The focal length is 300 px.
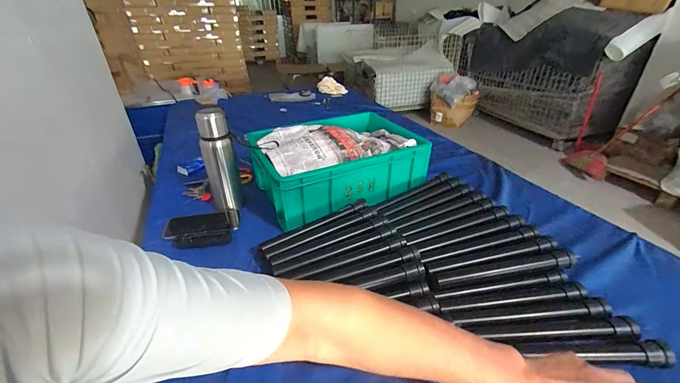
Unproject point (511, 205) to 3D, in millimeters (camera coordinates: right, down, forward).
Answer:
(431, 34, 767)

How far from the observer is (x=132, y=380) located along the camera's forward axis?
222mm

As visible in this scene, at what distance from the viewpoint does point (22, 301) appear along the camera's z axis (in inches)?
5.88

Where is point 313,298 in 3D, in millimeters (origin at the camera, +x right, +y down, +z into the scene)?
(-25, 102, 293)

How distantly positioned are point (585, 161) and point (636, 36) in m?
0.827

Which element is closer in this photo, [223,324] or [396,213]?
[223,324]

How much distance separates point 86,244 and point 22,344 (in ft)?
0.181

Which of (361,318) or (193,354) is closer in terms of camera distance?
(193,354)

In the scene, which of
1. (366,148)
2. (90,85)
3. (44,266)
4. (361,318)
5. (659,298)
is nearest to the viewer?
(44,266)

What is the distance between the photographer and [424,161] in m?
0.761

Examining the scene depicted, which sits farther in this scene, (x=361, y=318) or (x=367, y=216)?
(x=367, y=216)

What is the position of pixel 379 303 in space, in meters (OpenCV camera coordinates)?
(0.040, 0.114, 0.310)

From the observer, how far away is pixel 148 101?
5.284 ft

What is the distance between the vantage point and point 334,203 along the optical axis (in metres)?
0.704

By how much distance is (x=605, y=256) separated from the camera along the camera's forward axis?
604 mm

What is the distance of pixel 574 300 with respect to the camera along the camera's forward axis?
1.609ft

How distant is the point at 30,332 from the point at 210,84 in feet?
5.379

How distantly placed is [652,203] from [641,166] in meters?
0.374

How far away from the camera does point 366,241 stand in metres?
0.583

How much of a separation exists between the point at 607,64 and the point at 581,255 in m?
2.292

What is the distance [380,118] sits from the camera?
36.90 inches

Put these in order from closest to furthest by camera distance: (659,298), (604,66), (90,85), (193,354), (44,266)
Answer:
(44,266), (193,354), (659,298), (90,85), (604,66)

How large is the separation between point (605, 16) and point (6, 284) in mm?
2997
